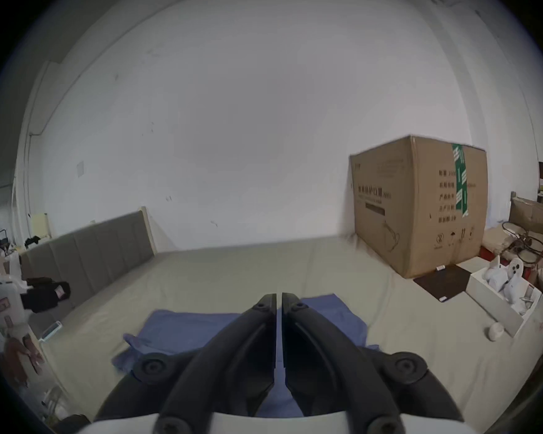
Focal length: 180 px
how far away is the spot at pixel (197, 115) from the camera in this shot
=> around 101.3 centimetres
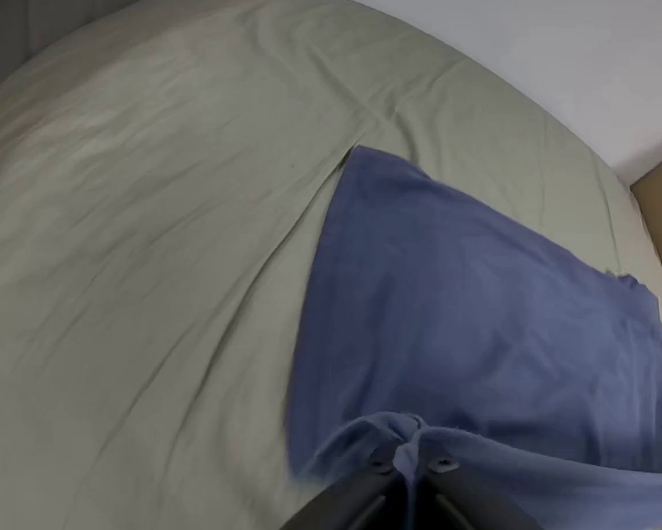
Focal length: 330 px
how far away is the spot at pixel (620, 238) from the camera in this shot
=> around 52.8 centimetres
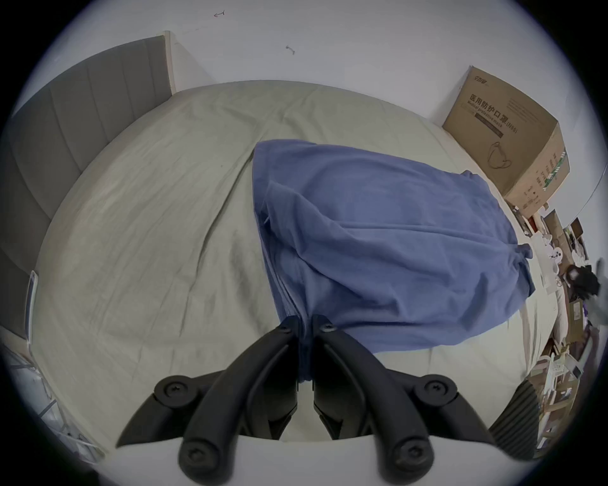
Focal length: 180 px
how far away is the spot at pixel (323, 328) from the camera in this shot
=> around 8.3 centimetres
